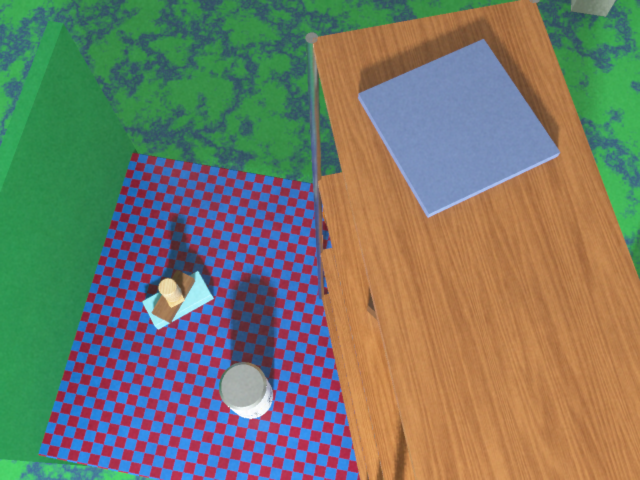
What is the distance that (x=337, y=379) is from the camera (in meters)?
1.074

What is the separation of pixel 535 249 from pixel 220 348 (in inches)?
29.52

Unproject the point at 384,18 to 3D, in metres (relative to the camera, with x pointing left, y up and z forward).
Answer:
(-0.222, 0.762, 2.391)

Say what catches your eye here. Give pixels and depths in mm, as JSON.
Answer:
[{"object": "tile", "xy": [457, 127], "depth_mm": 441}, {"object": "cylinder", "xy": [170, 290], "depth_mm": 1025}]

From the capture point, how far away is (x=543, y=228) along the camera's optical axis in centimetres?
42.4

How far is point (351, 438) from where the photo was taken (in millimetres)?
1045

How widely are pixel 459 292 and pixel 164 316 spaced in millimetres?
738

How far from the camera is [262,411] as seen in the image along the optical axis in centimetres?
102.6

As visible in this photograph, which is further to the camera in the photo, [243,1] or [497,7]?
[243,1]

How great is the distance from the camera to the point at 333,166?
220.7 centimetres

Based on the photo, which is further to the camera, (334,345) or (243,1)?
(243,1)

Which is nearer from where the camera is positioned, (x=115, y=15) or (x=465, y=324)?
(x=465, y=324)

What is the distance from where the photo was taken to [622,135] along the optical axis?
223.2 cm

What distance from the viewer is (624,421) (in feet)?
1.264

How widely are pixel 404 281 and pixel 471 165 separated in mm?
85

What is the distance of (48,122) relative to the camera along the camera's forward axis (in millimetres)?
894

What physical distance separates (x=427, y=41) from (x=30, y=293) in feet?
2.232

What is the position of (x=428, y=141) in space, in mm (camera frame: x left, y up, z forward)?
(-68, 62, 438)
